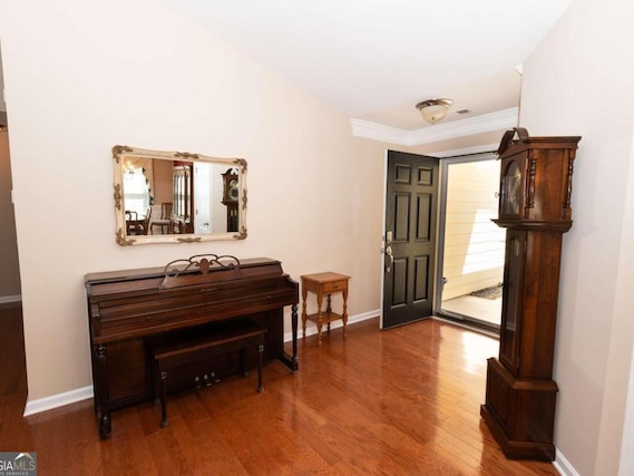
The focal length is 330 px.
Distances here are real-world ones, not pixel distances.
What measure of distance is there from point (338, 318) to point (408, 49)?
260 centimetres

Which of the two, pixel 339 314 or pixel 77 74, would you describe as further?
pixel 339 314

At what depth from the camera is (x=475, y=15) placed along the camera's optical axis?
2.02 m

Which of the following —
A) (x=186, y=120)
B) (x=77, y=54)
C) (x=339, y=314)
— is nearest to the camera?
(x=77, y=54)

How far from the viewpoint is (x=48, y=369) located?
2.31 meters

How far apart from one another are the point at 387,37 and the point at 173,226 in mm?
2209

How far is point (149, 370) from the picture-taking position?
2.43 metres

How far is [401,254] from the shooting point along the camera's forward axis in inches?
153

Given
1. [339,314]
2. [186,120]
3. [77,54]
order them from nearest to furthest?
[77,54] < [186,120] < [339,314]

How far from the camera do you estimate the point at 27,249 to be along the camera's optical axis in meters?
2.18

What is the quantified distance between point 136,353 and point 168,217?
41.6 inches

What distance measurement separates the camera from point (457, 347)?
340cm

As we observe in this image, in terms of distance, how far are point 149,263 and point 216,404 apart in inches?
46.8

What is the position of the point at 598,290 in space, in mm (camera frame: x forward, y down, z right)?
(1556, 252, 1359)

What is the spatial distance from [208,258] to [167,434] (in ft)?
4.36

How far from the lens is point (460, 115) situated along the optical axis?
11.9 feet

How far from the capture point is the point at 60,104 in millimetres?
2223

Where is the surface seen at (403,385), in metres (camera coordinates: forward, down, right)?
(2.67, 1.21, 0.71)

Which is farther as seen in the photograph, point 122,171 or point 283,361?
point 283,361

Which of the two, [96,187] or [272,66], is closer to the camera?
[96,187]

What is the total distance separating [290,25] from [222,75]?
754 millimetres

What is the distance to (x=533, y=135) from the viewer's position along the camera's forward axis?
7.05 feet

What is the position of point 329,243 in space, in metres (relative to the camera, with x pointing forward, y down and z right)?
(3.77, 0.06, 0.14)
